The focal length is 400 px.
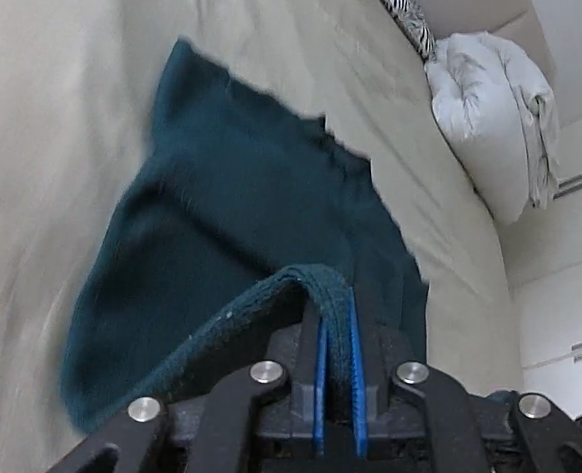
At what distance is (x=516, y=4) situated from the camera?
1361 millimetres

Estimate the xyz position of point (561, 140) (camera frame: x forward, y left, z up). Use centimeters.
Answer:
(200.3, -166.5, 55.1)

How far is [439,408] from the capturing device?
6.9 cm

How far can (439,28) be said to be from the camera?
4.839 ft

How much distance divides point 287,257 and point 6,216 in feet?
0.758

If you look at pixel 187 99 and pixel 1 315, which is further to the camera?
pixel 187 99

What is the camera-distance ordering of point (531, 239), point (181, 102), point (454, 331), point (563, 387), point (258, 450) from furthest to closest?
point (531, 239)
point (563, 387)
point (454, 331)
point (181, 102)
point (258, 450)

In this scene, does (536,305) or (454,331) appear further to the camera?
(536,305)

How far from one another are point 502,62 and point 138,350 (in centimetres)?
147.5

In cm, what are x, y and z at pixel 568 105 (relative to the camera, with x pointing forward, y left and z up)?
(187.1, -165.5, 74.4)

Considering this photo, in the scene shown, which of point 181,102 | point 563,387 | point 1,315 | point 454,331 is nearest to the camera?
point 1,315

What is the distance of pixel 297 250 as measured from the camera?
36.4 cm

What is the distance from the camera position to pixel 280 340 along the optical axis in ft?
0.322

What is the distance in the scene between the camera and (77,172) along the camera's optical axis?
0.700 feet

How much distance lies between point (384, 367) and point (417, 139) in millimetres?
924

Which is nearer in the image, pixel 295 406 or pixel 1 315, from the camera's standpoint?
pixel 295 406

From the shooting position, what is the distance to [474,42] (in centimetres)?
122.2

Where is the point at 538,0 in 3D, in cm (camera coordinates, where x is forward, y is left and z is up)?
(141.3, -119.5, 112.4)

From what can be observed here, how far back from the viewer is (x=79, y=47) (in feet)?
0.751

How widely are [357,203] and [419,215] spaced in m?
0.292

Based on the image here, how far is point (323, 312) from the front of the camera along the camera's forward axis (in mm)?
107

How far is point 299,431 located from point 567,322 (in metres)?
2.106

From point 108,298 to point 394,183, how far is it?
0.569m
